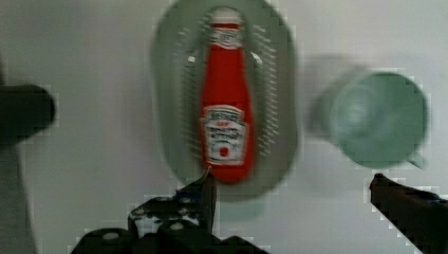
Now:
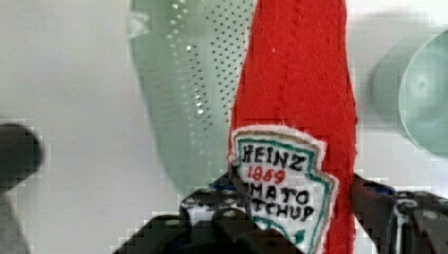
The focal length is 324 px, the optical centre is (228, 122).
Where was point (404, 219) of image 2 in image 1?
on the gripper
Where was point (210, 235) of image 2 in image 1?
on the gripper
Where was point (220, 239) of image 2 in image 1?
on the gripper
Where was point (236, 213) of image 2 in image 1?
on the gripper
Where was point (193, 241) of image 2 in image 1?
on the gripper
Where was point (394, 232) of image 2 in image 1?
on the gripper
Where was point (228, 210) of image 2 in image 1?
on the gripper
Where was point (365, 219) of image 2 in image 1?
on the gripper
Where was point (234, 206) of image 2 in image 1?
on the gripper
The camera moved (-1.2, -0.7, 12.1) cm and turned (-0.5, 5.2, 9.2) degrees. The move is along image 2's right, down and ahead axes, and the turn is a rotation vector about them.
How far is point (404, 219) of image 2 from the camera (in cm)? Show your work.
Same point in image 1: it moves with the camera, so can't triangulate
Estimated depth ≈ 11.5 cm
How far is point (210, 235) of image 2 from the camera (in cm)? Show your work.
Same point in image 1: it moves with the camera, so can't triangulate
Estimated depth ≈ 10.7 cm
